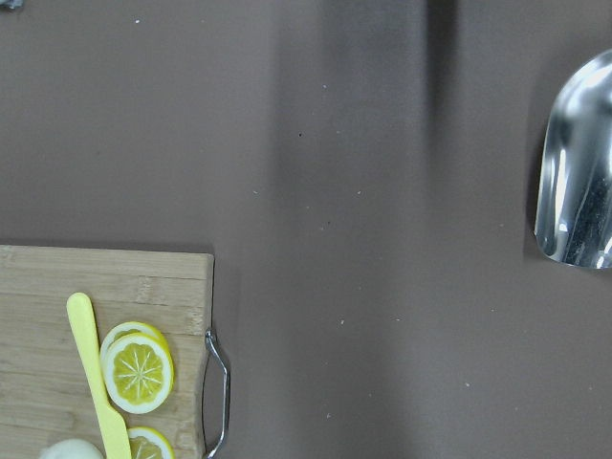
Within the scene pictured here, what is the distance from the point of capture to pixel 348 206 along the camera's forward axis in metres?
0.352

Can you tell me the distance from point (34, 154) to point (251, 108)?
0.690 ft

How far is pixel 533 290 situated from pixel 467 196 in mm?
83

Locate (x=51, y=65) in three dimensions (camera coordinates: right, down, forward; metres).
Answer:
(-0.237, -0.151, 0.408)

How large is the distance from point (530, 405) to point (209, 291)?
0.844ft

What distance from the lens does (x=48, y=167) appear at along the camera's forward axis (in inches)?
15.88

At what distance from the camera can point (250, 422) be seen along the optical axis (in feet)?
1.174

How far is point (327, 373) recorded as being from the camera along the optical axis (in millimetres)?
349

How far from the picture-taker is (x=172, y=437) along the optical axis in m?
0.351

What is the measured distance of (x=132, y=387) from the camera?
34.2 centimetres

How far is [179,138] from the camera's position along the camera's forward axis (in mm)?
381

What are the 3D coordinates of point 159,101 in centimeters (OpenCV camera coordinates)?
(-12.9, -11.0, 38.6)

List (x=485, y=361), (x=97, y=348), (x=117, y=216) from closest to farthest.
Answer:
1. (x=485, y=361)
2. (x=97, y=348)
3. (x=117, y=216)

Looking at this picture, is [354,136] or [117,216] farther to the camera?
[117,216]

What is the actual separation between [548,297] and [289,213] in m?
0.204

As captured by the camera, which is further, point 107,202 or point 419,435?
point 107,202

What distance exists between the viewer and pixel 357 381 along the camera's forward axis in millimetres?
344

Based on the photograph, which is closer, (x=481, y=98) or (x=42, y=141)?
(x=481, y=98)

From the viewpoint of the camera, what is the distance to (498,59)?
33.7 centimetres

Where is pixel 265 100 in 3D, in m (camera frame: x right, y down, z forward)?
(-0.035, -0.106, 0.369)

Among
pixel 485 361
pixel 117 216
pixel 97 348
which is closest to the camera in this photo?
pixel 485 361

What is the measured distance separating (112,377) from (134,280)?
0.076m

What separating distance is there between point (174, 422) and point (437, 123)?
313 mm
